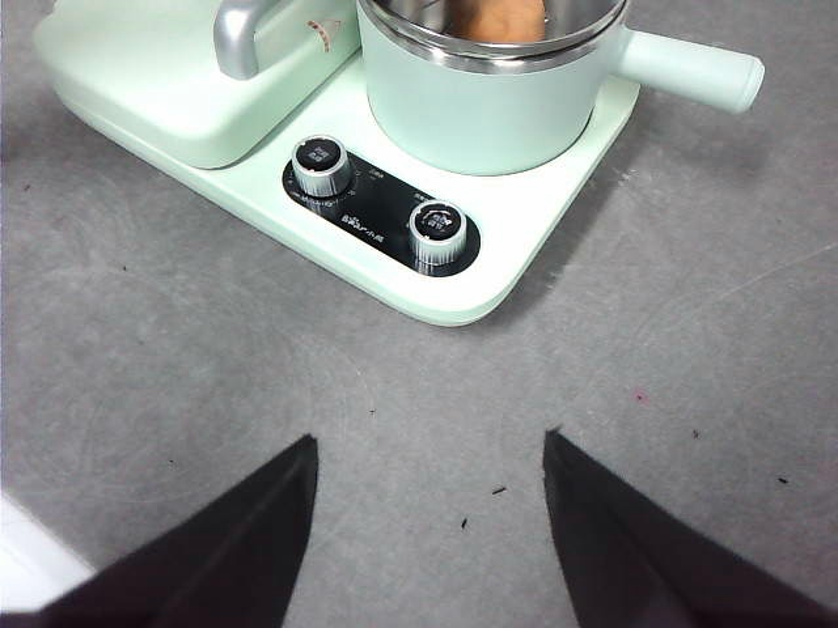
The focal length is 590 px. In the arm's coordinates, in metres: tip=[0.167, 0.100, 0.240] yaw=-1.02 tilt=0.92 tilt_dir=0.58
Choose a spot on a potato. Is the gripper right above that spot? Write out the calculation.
Potato: at (491, 20)
Where the gripper would land: (442, 588)
Gap right in the image ≈ 0.030 m
Gap up in the image ≈ 0.272 m
Image right, in the arm's axes = (cos(yaw), sin(yaw)) = (cos(-1.02), sin(-1.02)) = (0.523, -0.852)
Image up, in the arm's axes = (-sin(yaw), cos(yaw)) = (0.852, 0.523)
Move = gap right × image right + gap up × image up = 0.030 × (0.523, -0.852) + 0.272 × (0.852, 0.523) = (0.247, 0.117) m
Target = tip + move = (0.167, 0.100) + (0.247, 0.117) = (0.414, 0.217) m
Length of the move = √(0.247² + 0.117²) = 0.273 m
Lined up (within 0.02 m)? 0.273 ≥ 0.02, so no
